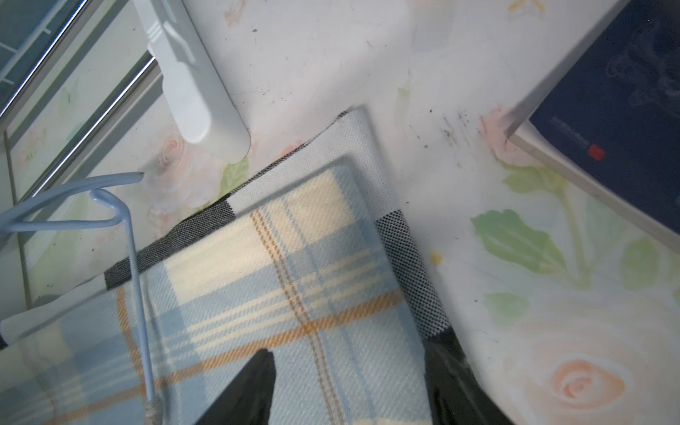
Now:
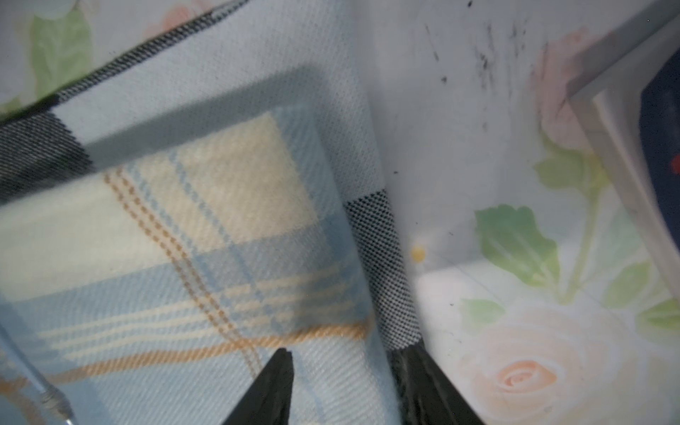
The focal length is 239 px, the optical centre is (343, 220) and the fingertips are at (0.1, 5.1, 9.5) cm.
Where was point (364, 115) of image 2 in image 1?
[380, 170]
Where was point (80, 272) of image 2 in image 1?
[223, 277]
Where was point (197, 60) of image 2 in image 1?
[296, 163]
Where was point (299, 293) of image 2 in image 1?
[345, 273]
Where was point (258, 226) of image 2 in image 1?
[321, 229]
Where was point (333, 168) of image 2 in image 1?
[365, 199]
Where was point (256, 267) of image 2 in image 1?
[320, 258]
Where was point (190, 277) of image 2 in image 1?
[282, 271]
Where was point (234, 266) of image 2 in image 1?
[307, 260]
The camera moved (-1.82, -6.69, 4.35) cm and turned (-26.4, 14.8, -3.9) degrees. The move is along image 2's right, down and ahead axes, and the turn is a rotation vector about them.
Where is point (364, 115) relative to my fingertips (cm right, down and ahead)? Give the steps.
In image 1: (380, 170)
Lens distortion: small
With the camera's turn undone = (380, 170) rotated by (26.4, -14.8, 3.9) degrees = (327, 34)
Parallax in y = 34 − 115 = -81 px
Pixels from centre = 34 − 220 = -186 px
Depth = (focal length × move down − pixels from centre × move ahead) / parallax = (239 × (-6.69) − (-186) × 4.35) / (-81) = (-1598.91 − (-809.1)) / (-81) = -789.81 / (-81) = 9.8 cm
Right of the camera ≈ 0.9 cm
Down from the camera ≈ -4.0 cm
From the fingertips = (right, down, depth) − fingertips = (0.9, -4.0, 9.8) − (0.1, 5.1, 9.5) = (0.8, -9.1, 0.3) cm
Would closing now pinch that exact spot? no
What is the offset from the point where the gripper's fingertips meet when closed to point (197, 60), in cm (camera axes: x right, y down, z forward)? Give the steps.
In image 1: (296, 163)
Lens distortion: small
With the camera's turn undone = (296, 163) rotated by (26.4, -14.8, 3.9) degrees = (211, -3)
Parallax in y = -3 − 60 = -63 px
Pixels from centre = -3 − 220 = -223 px
Depth = (focal length × move down − pixels from centre × move ahead) / parallax = (239 × (-6.69) − (-223) × 4.35) / (-63) = (-1598.91 − (-970.05)) / (-63) = -628.86 / (-63) = 10.0 cm
Right of the camera ≈ -6.1 cm
Down from the camera ≈ -6.3 cm
From the fingertips = (right, down, depth) − fingertips = (-6.1, -6.3, 10.0) − (0.1, 5.1, 9.5) = (-6.2, -11.4, 0.5) cm
Would closing now pinch that exact spot? no
